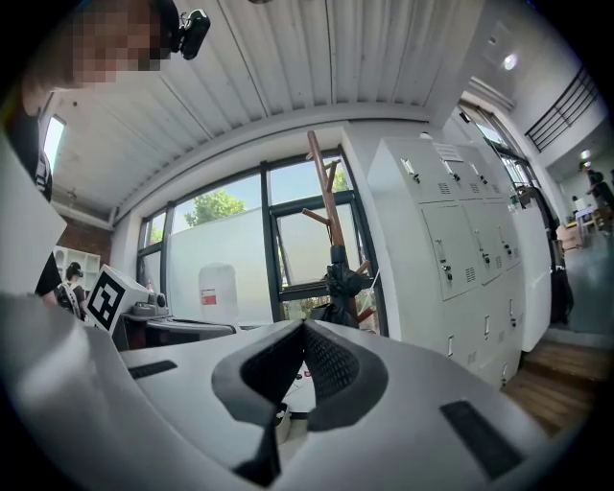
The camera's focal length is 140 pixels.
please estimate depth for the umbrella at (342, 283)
about 316mm
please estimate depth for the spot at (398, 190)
about 655mm
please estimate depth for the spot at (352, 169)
about 1316mm
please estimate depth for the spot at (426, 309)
about 543mm
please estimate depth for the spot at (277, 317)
about 1174mm
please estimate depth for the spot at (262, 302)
about 1284mm
